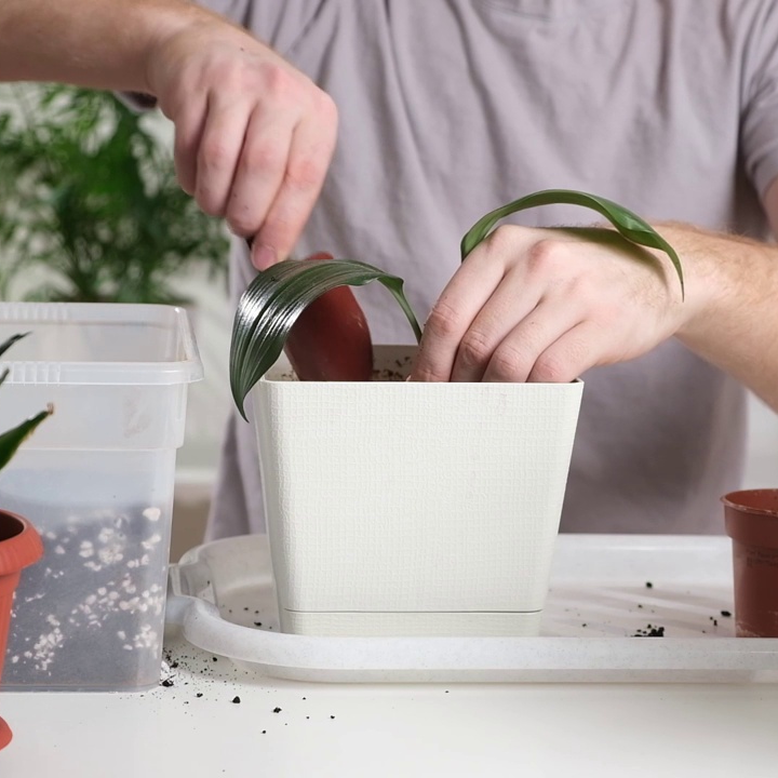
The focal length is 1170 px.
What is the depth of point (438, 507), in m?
0.674
